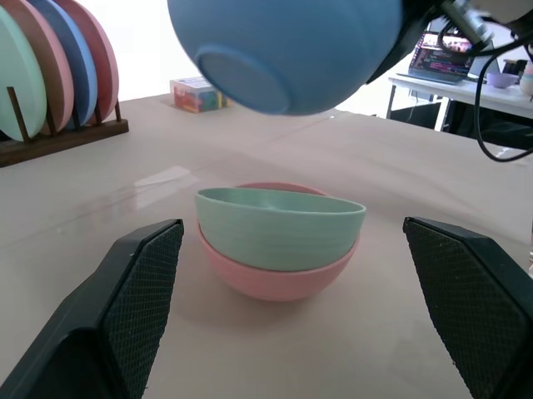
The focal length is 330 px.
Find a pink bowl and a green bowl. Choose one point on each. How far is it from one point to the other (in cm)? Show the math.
Pink bowl: at (263, 284), depth ≈ 21.6 cm
Green bowl: at (265, 229), depth ≈ 19.7 cm
Difference across the image ≈ 3.8 cm
Depth difference = 21.6 - 19.7 = 1.9 cm
Distance = √(difference across the image² + depth difference²) = √(3.8² + 1.9²) = 4.2 cm
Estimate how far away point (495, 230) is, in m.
0.362
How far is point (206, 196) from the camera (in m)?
0.256
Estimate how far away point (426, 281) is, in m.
0.091
